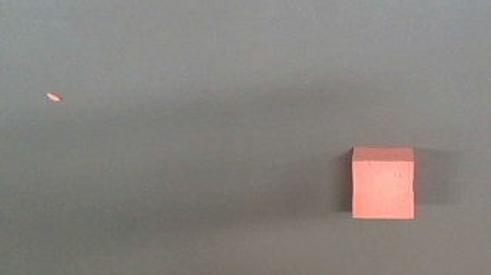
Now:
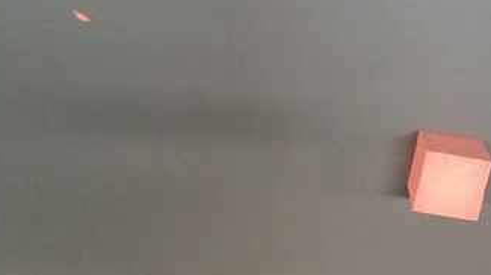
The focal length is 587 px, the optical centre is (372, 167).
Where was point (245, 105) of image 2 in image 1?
[199, 150]
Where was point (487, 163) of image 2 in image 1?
[409, 164]
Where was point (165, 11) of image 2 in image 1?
[120, 81]
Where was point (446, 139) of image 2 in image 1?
[376, 151]
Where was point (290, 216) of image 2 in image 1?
[257, 245]
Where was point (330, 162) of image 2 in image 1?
[281, 189]
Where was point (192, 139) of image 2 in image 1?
[160, 188]
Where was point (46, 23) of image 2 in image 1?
[26, 108]
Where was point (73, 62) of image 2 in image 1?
[52, 137]
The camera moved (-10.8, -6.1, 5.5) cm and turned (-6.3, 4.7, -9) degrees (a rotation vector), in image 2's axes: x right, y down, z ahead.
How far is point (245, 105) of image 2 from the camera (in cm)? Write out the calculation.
In image 1: (199, 150)
Lens distortion: small
Corrected for the turn = (199, 150) rotated by (6.3, -4.7, 9) degrees = (153, 52)
Parallax in x = 153 - 245 = -92 px
Pixels from centre = 153 - 372 = -219 px
Depth = (focal length * move right - pixels from centre * move ahead) / parallax = (587 * (-10.8) - (-219) * 5.5) / (-92) = (-6339.6 - (-1204.5)) / (-92) = -5135.1 / (-92) = 55.8 cm
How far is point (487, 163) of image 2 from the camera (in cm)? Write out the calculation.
In image 1: (409, 164)
Lens distortion: small
Corrected for the turn = (409, 164) rotated by (6.3, -4.7, 9) degrees = (366, 102)
Parallax in x = 366 - 487 = -121 px
Pixels from centre = 366 - 372 = -6 px
Depth = (focal length * move right - pixels from centre * move ahead) / parallax = (587 * (-10.8) - (-6) * 5.5) / (-121) = (-6339.6 - (-33)) / (-121) = -6306.6 / (-121) = 52.1 cm
